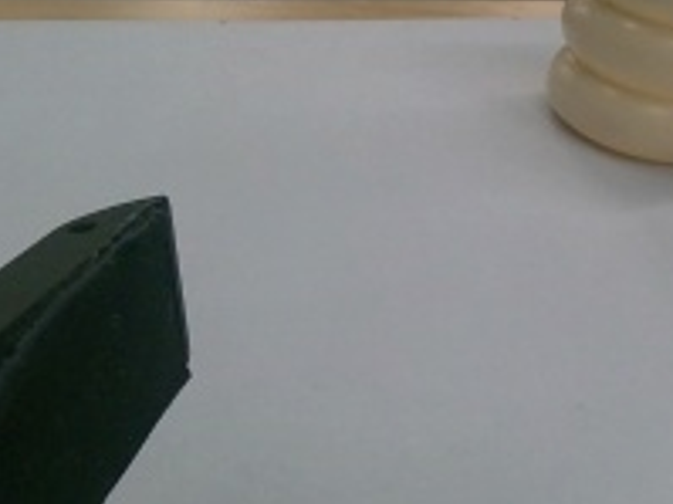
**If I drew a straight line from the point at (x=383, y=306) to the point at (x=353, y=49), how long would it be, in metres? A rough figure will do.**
~0.22 metres

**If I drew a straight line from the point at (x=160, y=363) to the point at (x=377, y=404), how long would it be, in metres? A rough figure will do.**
~0.12 metres

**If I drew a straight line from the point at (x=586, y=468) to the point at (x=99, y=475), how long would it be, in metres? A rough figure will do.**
~0.14 metres

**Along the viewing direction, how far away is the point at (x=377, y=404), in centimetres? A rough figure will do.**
~20 centimetres

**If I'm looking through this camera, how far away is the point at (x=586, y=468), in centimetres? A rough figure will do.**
~19 centimetres

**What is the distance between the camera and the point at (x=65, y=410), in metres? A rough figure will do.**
~0.07 metres

